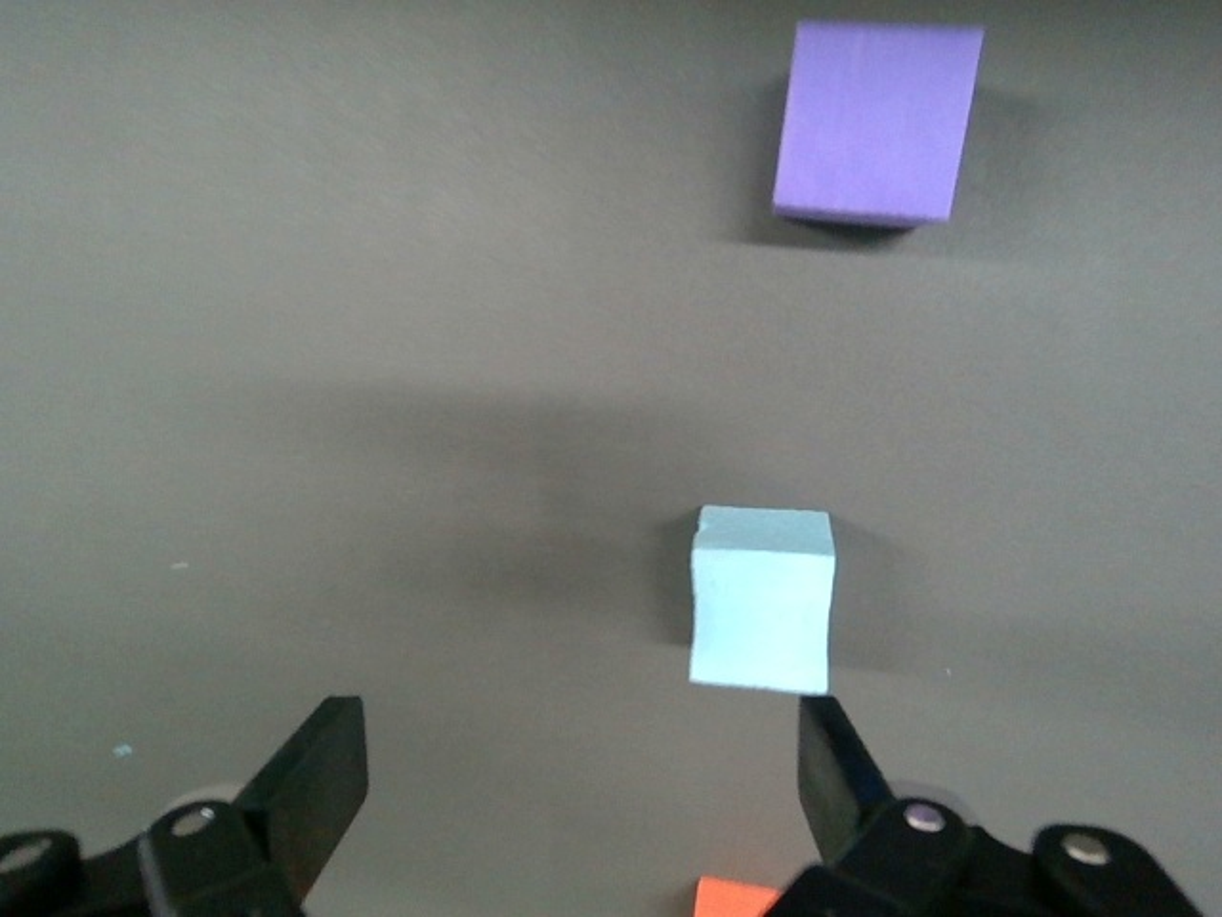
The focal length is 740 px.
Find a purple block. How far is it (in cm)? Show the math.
Position in the image: (877, 125)
Endpoints: (785, 108), (965, 134)
Size in the image = √((965 - 785)² + (134 - 108)²) = 182 px
Actual size ≈ 6.3 cm
Distance from the camera = focal length × actual size / size in the image = 740 × 6.3 / 182 = 25.6 cm
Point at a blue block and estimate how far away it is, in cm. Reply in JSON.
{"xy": [762, 597], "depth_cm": 29.9}
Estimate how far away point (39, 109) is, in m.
0.382
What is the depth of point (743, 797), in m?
0.399
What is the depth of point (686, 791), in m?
0.405
